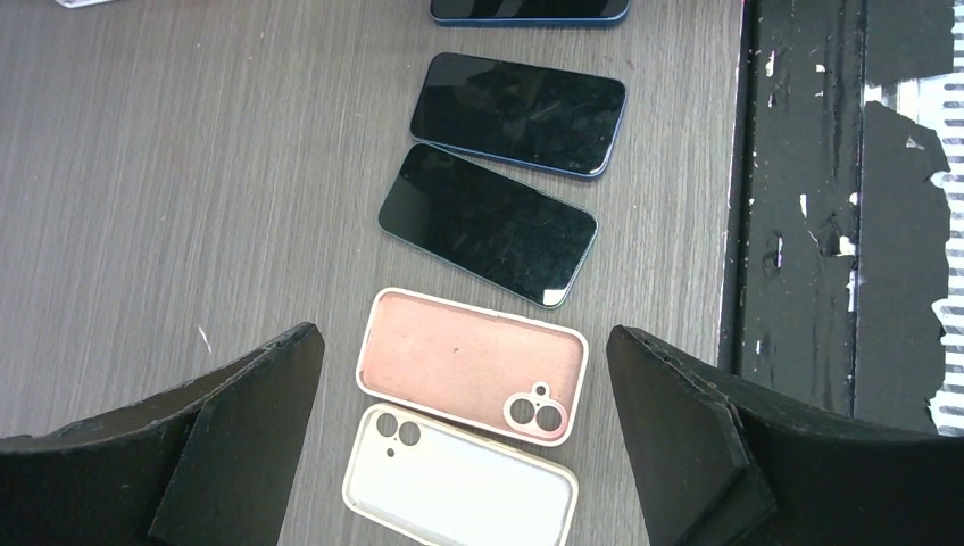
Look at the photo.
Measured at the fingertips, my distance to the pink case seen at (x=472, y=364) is 188 millimetres.
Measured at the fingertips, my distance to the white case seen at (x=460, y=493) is 214 millimetres.
